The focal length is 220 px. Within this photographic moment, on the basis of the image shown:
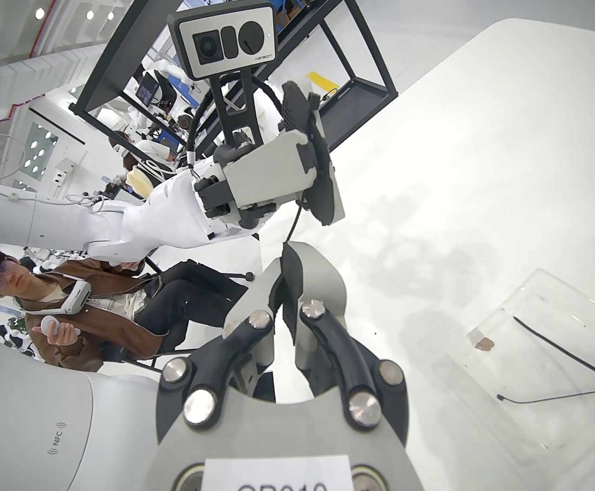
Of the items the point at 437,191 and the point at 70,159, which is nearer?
the point at 437,191

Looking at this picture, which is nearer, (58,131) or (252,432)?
(252,432)

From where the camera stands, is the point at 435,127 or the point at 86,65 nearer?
the point at 435,127

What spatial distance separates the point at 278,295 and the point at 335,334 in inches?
1.43

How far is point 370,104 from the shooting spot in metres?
0.821

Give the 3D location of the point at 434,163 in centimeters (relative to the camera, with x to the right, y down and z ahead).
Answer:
(19.9, -11.0, 29.3)

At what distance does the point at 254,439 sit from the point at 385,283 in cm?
24.4

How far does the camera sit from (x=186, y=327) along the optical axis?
98.0cm

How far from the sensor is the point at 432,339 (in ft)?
0.685

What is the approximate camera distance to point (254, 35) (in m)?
0.133

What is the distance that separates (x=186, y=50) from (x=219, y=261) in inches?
67.48

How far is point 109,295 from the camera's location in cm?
100.5

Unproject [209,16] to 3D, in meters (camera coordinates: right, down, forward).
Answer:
(-0.046, -0.132, 0.117)

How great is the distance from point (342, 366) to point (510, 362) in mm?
199

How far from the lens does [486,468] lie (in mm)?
144

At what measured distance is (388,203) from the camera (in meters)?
0.312

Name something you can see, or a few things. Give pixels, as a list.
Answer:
- clear tray (554, 288)

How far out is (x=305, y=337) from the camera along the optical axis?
80 mm
